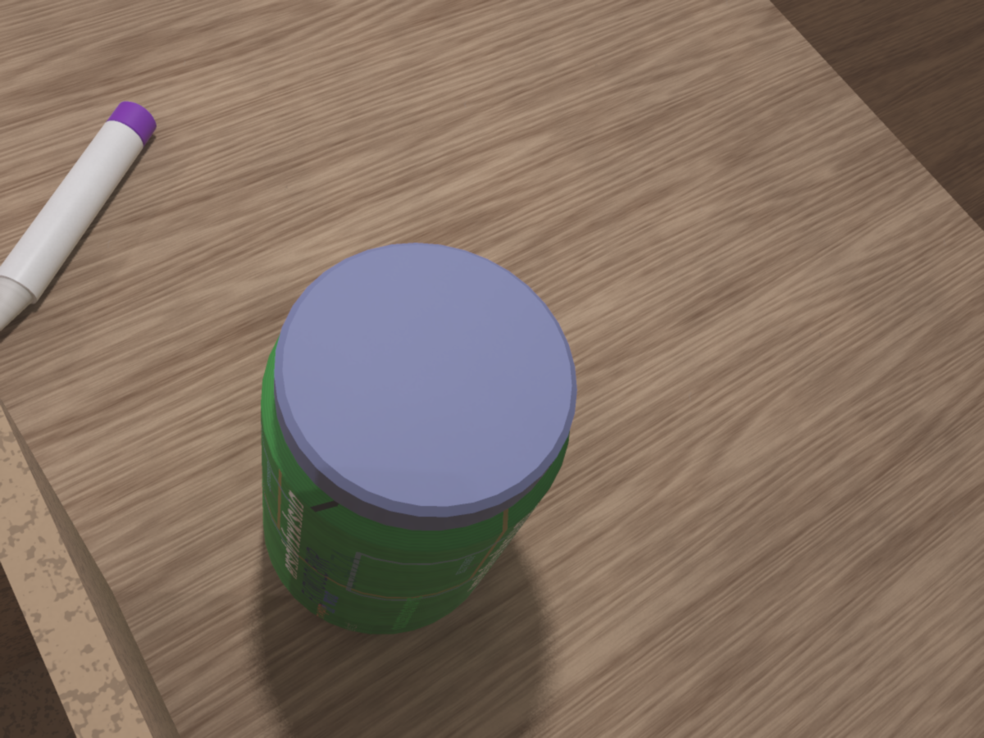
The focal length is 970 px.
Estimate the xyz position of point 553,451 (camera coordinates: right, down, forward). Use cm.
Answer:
(1.6, 2.1, 24.6)

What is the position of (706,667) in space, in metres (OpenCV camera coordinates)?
(0.080, 0.111, 0.361)

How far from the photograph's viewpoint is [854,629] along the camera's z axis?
0.380 metres

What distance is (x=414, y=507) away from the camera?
0.231 m

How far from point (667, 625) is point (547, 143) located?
0.228 meters

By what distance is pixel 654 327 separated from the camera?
42.5 cm

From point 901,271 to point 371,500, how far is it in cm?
33.7

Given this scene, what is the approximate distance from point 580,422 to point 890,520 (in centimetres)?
13.7

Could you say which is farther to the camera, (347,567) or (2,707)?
(2,707)

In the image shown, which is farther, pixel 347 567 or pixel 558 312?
pixel 558 312

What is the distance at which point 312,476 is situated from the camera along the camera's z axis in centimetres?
24.0

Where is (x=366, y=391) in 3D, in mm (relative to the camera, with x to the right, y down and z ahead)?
(-31, 6, 242)

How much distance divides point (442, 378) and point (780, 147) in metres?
0.311

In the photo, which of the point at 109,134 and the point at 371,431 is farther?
the point at 109,134

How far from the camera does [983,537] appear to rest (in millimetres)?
411

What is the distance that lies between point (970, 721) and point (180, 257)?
1.178 ft

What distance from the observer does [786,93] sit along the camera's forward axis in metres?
0.508

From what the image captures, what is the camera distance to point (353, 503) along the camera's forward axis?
9.29 inches

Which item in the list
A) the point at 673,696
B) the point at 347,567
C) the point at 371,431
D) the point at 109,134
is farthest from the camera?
the point at 109,134

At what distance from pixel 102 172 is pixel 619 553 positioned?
253mm

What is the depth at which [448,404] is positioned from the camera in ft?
0.803

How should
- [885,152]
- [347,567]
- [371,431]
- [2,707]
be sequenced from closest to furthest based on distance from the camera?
1. [371,431]
2. [347,567]
3. [2,707]
4. [885,152]

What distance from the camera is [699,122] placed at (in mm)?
486
